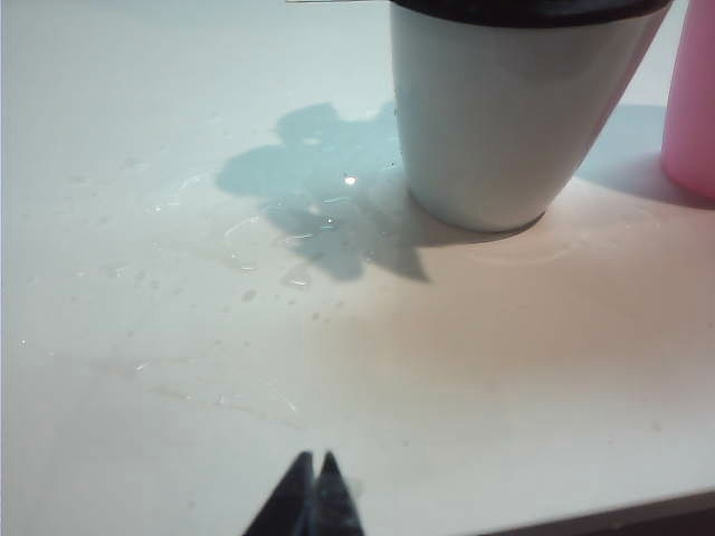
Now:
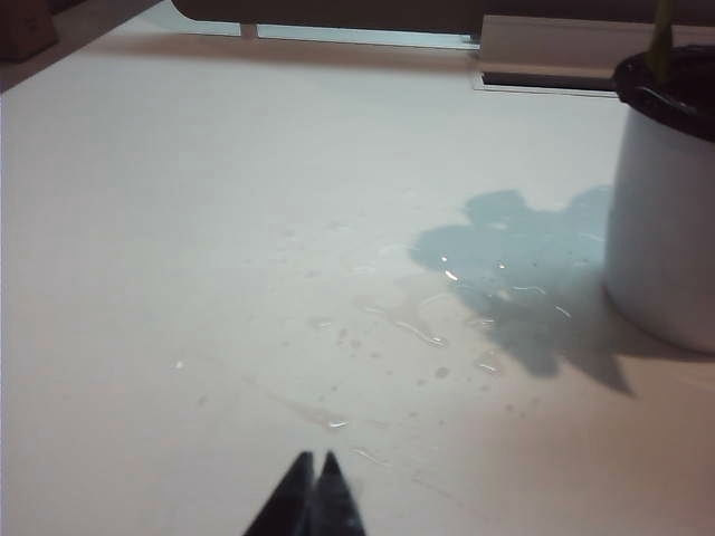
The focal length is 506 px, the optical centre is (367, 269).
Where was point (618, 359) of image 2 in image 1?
[418, 251]
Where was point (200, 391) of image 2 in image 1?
out of view
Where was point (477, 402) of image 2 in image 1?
[284, 317]
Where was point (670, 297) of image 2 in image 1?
[453, 185]
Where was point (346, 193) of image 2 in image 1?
[145, 127]
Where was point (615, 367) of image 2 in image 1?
[415, 259]
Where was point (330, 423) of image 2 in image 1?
[126, 369]
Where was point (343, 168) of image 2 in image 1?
[140, 99]
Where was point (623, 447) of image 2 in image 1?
[420, 330]
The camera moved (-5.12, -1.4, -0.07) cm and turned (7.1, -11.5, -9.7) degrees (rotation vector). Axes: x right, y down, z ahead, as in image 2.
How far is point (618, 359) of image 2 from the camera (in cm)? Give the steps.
Match in image 1: (418, 251)
Lens distortion: small
Corrected for the turn = (418, 251) rotated by (-7.1, 11.5, 9.7) degrees = (521, 332)
Parallax in x = 521 − 618 = -97 px
Pixels from centre = 521 − 367 = 154 px
Depth = (focal length × move right − pixels from centre × move ahead) ÷ parallax = (506 × (-5.12) − 154 × (-0.07)) ÷ (-97) = (-2590.72 − (-10.78)) ÷ (-97) = -2579.94 ÷ (-97) = 26.6 cm
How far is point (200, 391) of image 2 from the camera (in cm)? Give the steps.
Match in image 1: out of view, so can't triangulate
Depth by eye ≈ 25.2 cm
